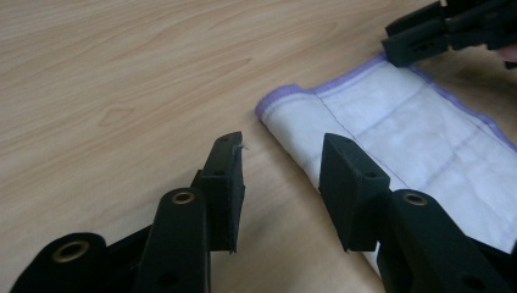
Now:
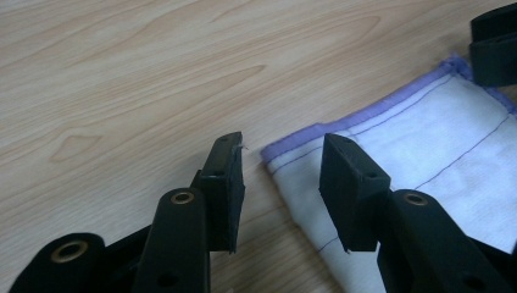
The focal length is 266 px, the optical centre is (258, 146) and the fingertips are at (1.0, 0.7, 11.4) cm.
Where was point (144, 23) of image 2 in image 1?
[157, 32]
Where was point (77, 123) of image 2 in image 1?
[115, 100]
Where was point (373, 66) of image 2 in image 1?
[332, 57]
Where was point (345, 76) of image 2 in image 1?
[311, 64]
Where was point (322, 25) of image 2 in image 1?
[293, 29]
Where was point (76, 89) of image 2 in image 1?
[111, 78]
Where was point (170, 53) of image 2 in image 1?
[179, 52]
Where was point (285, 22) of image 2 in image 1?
[265, 28]
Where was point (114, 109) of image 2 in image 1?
[141, 90]
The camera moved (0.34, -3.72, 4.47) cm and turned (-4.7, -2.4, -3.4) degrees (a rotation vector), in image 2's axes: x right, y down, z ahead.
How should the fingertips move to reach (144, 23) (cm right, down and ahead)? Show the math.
Same point in image 1: (157, 32)
Lens distortion: small
With the camera's turn undone = (157, 32) rotated by (4.7, 2.4, 3.4) degrees = (173, 1)
Disparity in x = 173 - 144 = 29 px
Pixels from centre = 173 - 258 = -85 px
Depth = (focal length × move right - pixels from centre × move ahead) / disparity = (266 × 0.34 - (-85) × 4.47) / 29 = (90.44 - (-379.95)) / 29 = 470.39 / 29 = 16.2 cm
Right of the camera = (x - centre x) × depth / focal length = (144 - 258) × 16.2 / 266 = -6.9 cm
Down from the camera = (y - centre y) × depth / focal length = (23 - 146) × 16.2 / 266 = -7.5 cm
Offset = (right, down, depth) - fingertips = (-6.9, -7.5, 16.2) - (1.0, 0.7, 11.4) = (-7.9, -8.2, 4.8) cm
Is that point where the fingertips would close? no
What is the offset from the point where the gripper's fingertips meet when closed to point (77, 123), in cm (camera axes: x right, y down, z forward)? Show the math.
Same point in image 1: (115, 100)
Lens distortion: small
With the camera's turn undone = (115, 100) rotated by (4.7, 2.4, 3.4) degrees = (130, 70)
Disparity in x = 130 - 77 = 53 px
Pixels from centre = 130 - 258 = -128 px
Depth = (focal length × move right - pixels from centre × move ahead) / disparity = (266 × 0.34 - (-128) × 4.47) / 53 = (90.44 - (-572.16)) / 53 = 662.6 / 53 = 12.5 cm
Right of the camera = (x - centre x) × depth / focal length = (77 - 258) × 12.5 / 266 = -8.5 cm
Down from the camera = (y - centre y) × depth / focal length = (123 - 146) × 12.5 / 266 = -1.1 cm
Offset = (right, down, depth) - fingertips = (-8.5, -1.1, 12.5) - (1.0, 0.7, 11.4) = (-9.5, -1.8, 1.1) cm
Is that point where the fingertips would close? no
